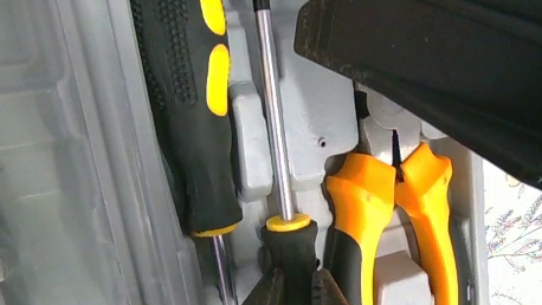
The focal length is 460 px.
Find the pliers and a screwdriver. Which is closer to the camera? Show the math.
Pliers: pixel (392, 169), depth: about 15.6 cm
Screwdriver: pixel (176, 4), depth: about 11.1 cm
Depths: 11.1 < 15.6
Answer: screwdriver
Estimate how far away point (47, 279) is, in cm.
13.0
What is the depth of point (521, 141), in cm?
8.9
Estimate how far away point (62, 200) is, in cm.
13.0
